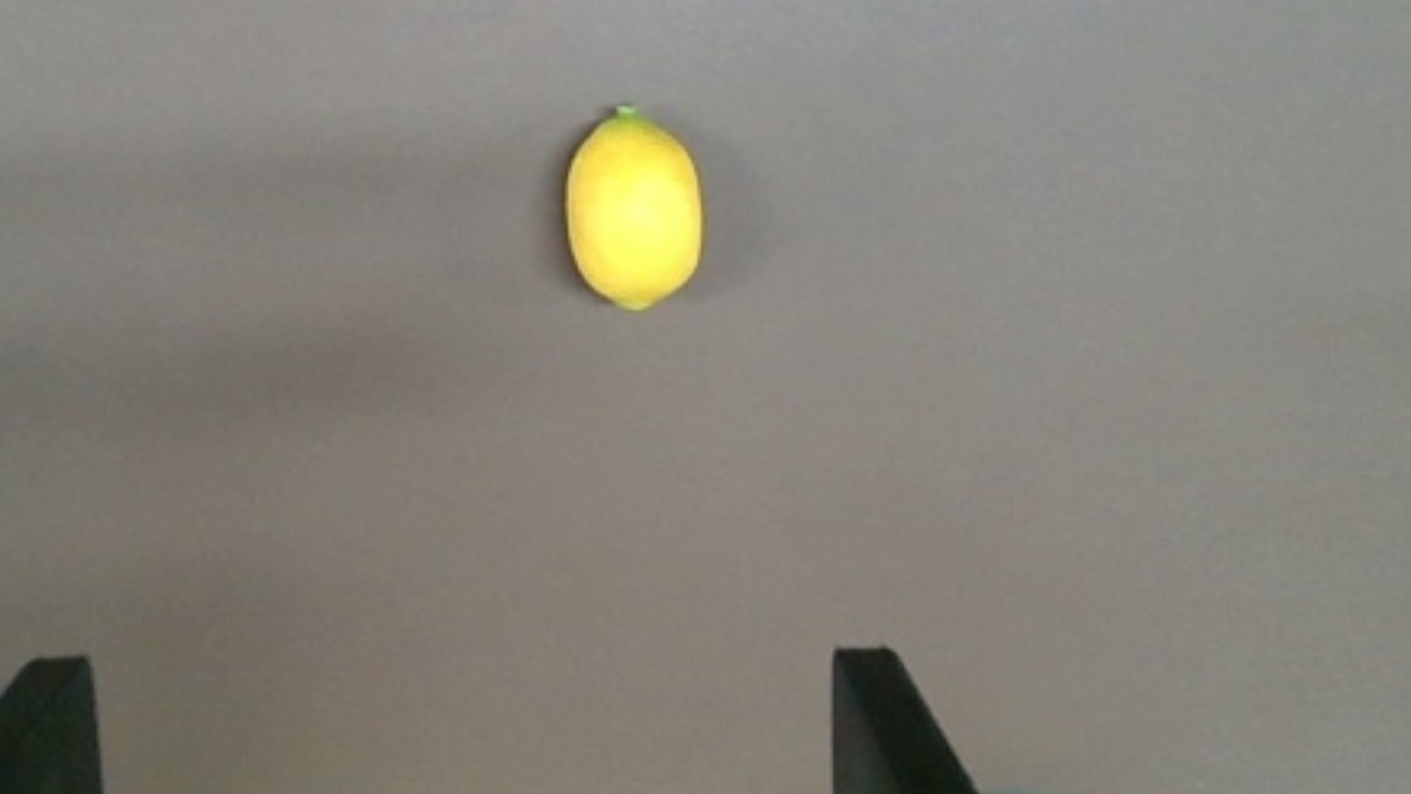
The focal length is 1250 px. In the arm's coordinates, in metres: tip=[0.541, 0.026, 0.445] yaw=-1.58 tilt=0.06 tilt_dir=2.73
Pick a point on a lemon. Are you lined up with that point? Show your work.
Lemon: pixel (631, 192)
Going straight down, the gripper lands at: (539, 183)
Error right in the picture ~ 0.041 m
Error up in the picture ~ 0.004 m
Picture right, in the arm's axes = (cos(yaw), sin(yaw)) = (cos(-1.58), sin(-1.58)) = (-0.009, -1.000)
Picture up, in the arm's axes = (-sin(yaw), cos(yaw)) = (1.000, -0.009)
Move = error right * picture right + error up * picture up = 0.041 * (-0.009, -1.000) + 0.004 * (1.000, -0.009) = (0.004, -0.041) m
Goal = tip + move = (0.541, 0.026) + (0.004, -0.041) = (0.545, -0.015) m
Length of the move = sqrt(0.004**2 + (-0.041)**2) = 0.041 m
Lined up (within 0.02 m)? 0.041 >= 0.02, so no
